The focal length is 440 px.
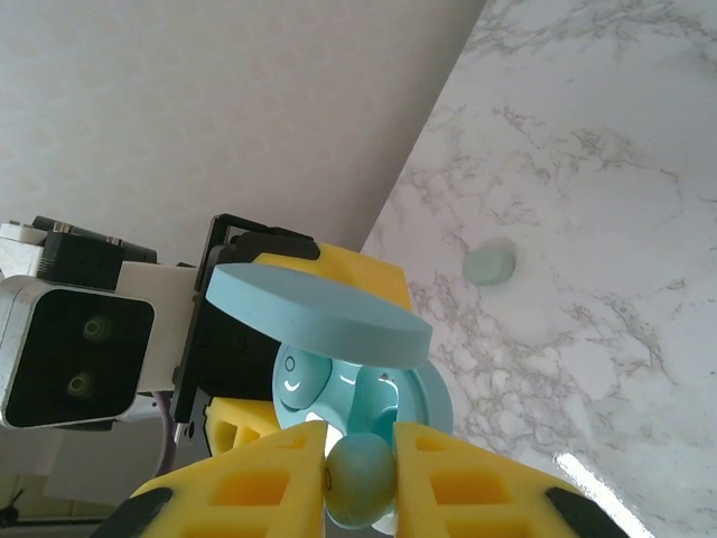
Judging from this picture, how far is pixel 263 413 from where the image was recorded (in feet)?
0.471

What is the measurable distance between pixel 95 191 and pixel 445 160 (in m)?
0.504

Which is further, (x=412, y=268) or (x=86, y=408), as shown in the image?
(x=412, y=268)

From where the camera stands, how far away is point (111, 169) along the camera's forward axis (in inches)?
24.44

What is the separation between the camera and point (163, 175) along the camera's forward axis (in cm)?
65.1

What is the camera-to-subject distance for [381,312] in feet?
0.302

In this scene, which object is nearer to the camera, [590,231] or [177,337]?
[177,337]

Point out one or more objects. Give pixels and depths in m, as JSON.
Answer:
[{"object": "loose pale green pebble-like earbud", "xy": [490, 265], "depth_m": 0.502}, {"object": "desk", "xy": [583, 169], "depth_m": 0.451}]

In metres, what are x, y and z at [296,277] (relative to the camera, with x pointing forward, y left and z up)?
(0.108, 0.015, -0.001)

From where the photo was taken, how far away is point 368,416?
11.0cm

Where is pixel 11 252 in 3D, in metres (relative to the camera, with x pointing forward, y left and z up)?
(0.146, 0.116, 0.007)

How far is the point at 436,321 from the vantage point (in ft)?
1.875

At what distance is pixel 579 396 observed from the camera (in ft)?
1.286

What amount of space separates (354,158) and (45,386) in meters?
0.680

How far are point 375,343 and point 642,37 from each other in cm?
51.3

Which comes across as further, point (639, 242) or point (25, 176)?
point (25, 176)

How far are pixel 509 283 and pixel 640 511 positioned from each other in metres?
0.237

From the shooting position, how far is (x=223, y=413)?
0.148 metres
